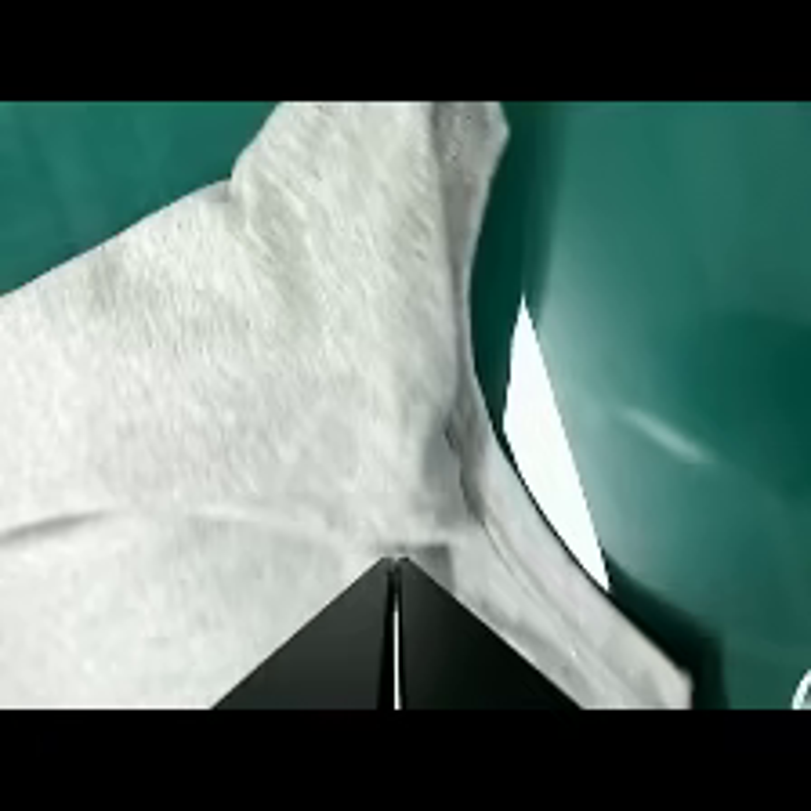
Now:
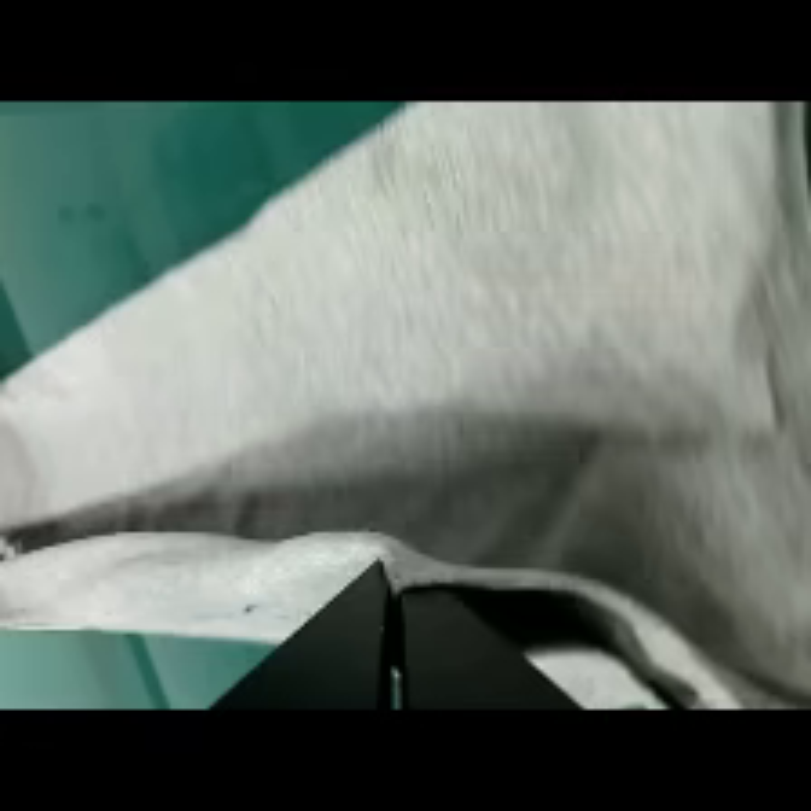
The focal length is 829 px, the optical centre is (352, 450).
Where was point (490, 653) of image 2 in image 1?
on the gripper
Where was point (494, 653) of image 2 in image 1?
on the gripper
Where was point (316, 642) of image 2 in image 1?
on the gripper
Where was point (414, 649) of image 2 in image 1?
on the gripper
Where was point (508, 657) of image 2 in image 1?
on the gripper
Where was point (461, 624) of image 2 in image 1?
on the gripper
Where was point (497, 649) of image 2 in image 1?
on the gripper
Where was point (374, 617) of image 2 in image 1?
on the gripper
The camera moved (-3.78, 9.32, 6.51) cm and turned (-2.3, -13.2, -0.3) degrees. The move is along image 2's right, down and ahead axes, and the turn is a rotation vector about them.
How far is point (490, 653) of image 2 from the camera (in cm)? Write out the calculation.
In image 1: it moves with the camera, so can't triangulate
Depth ~ 12.0 cm
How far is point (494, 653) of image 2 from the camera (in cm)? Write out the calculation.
In image 1: it moves with the camera, so can't triangulate
Depth ~ 12.0 cm
